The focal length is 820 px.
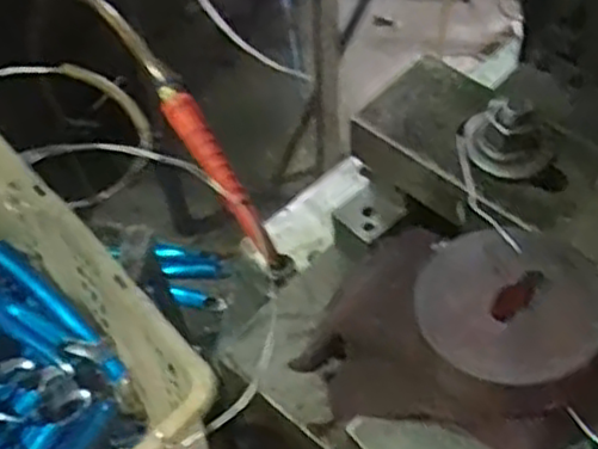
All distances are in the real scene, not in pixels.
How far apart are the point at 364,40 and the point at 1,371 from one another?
3.994ft

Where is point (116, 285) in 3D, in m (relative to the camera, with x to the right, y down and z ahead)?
(-0.130, 0.044, 0.585)

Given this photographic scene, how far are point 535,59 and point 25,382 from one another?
1.774 ft

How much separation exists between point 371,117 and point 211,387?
20.1 centimetres

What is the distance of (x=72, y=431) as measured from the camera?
63.5 cm

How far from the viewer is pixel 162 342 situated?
0.545 m

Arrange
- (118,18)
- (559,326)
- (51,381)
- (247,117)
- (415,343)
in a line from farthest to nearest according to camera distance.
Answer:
(247,117) > (118,18) > (51,381) > (415,343) > (559,326)

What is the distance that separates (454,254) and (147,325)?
0.706 feet

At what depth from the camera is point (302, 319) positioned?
598 millimetres

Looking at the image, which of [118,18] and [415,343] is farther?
[118,18]

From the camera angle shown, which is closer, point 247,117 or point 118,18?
point 118,18

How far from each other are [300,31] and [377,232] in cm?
103.3

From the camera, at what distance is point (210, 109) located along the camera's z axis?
1.842 m

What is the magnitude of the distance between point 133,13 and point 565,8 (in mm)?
725

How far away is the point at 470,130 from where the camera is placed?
0.514 meters

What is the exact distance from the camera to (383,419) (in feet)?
1.616

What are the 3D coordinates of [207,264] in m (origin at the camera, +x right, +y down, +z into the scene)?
(-0.167, 0.073, 1.499)

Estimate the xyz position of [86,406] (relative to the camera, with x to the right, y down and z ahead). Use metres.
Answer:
(-0.164, 0.141, 0.638)

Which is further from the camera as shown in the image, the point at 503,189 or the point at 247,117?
the point at 247,117

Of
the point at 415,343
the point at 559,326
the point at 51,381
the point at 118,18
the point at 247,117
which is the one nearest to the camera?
the point at 559,326

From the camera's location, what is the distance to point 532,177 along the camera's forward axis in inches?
19.87

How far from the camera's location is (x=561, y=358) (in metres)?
0.411

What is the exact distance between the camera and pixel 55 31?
91.2cm
